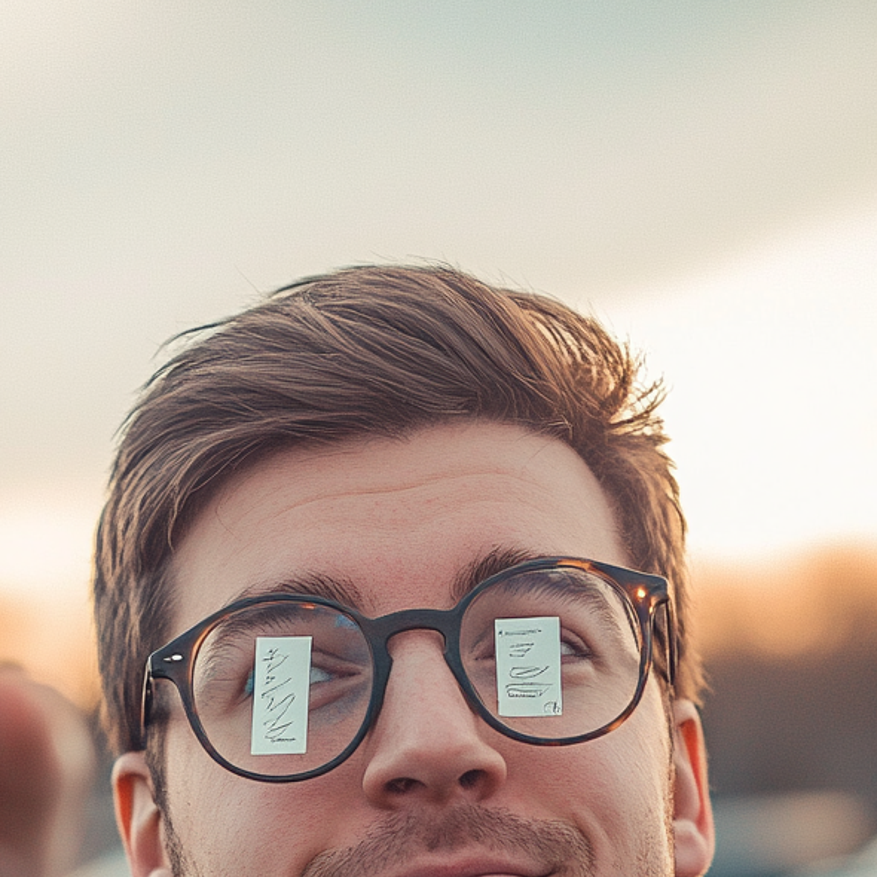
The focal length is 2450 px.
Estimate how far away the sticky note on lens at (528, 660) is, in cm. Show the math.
Edges: (528, 617), (531, 717)
Real size: about 2.6 cm
Size in the image = sqrt((531 - 528)^2 + (717 - 617)^2) = 100 px
Distance from the camera = focal length * real size / size in the image = 2450 * 2.6 / 100 = 63.7 cm
